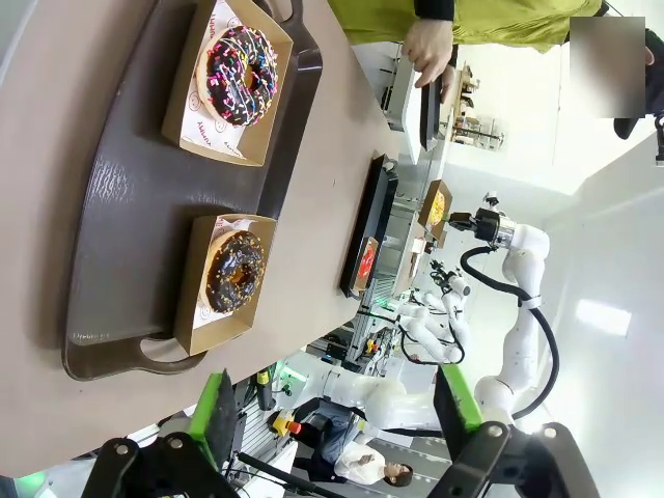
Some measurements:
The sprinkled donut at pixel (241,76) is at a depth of 1 ft.
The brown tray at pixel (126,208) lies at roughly 1 ft from the camera.
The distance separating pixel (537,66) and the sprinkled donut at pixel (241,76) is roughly 16 ft.
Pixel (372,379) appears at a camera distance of 4 ft.
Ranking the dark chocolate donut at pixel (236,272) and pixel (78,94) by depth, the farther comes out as the dark chocolate donut at pixel (236,272).
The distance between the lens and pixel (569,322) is 11 ft.
